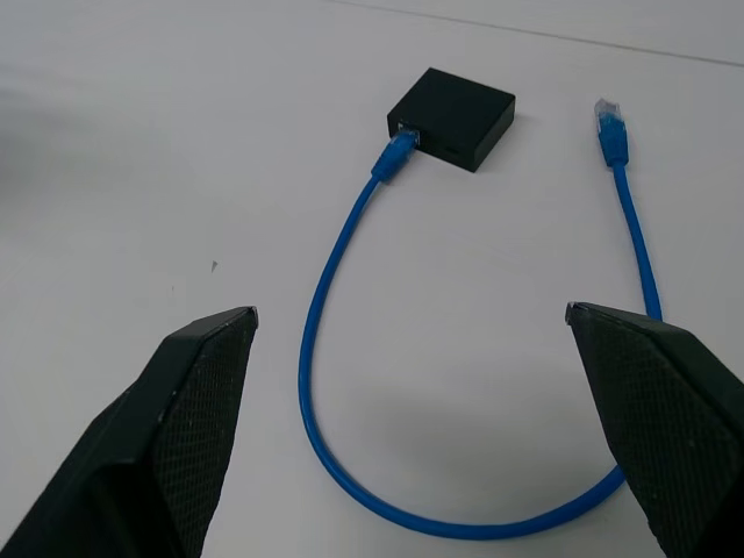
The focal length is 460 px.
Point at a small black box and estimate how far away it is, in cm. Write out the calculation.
Pixel: (460, 116)
Endpoints: (405, 96), (500, 136)
Apparent span = sqrt((500 - 405)^2 + (136 - 96)^2) = 103 px
Physical span: about 6.1 cm
Distance from the camera = focal length * physical span / apparent span = 460 * 6.1 / 103 = 27.2 cm
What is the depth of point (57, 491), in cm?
5.7
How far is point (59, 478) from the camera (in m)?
0.058
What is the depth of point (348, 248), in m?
0.250
